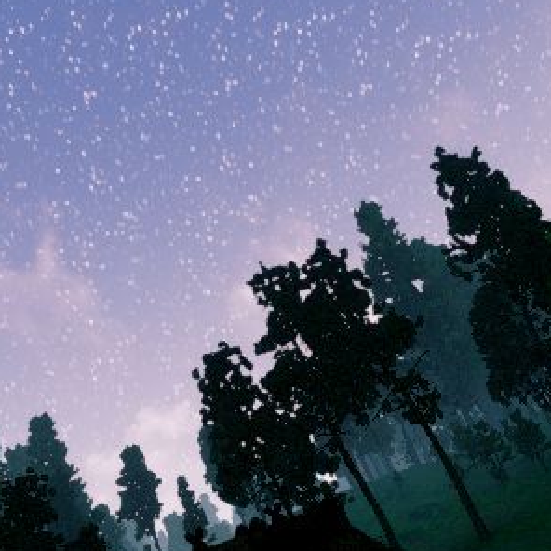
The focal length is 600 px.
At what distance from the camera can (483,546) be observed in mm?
54027

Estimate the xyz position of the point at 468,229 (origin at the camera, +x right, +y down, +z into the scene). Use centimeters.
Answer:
(2378, -541, 7143)

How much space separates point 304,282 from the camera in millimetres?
67628

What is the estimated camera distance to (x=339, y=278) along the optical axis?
6921 cm

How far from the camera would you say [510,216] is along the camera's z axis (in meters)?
67.0

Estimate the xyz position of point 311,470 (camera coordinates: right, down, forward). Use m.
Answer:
(3.73, 18.57, 55.03)

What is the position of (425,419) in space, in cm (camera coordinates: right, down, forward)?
(1536, 1454, 5771)

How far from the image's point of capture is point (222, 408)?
199ft

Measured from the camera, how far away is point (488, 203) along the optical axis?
68883 millimetres

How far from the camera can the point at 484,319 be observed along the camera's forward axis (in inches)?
2800

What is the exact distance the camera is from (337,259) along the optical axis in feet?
217

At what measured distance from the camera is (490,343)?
6956 centimetres
